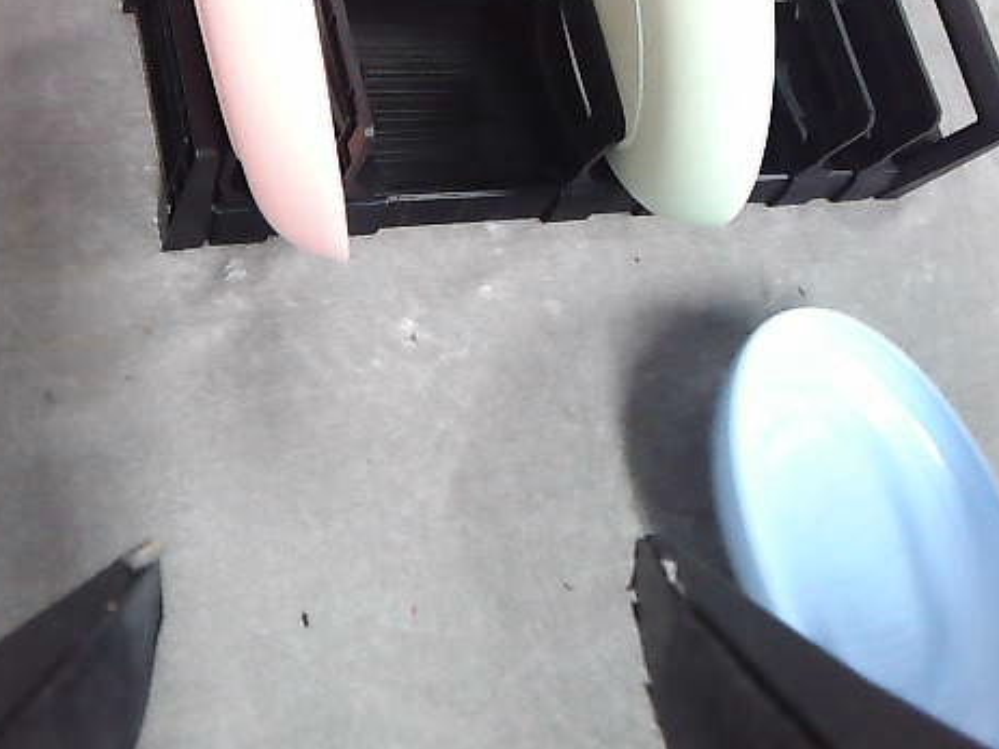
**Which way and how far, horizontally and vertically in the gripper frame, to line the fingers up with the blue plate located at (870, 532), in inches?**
In the gripper frame, pointing the fingers straight at the blue plate located at (870, 532) calls for a shift of 8.7 in right and 7.0 in down.

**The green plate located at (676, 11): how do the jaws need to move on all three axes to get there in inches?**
It needs 3.4 in right, 2.3 in up and 8.7 in forward.

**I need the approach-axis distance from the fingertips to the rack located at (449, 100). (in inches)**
Roughly 13.8 in ahead of the tips.

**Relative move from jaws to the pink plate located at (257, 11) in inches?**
The pink plate located at (257, 11) is 1.4 in left, 2.4 in up and 6.0 in forward.

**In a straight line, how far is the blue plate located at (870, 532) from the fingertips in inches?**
The blue plate located at (870, 532) is 16.1 in away.

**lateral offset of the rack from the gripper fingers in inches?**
0.9 in right, roughly.

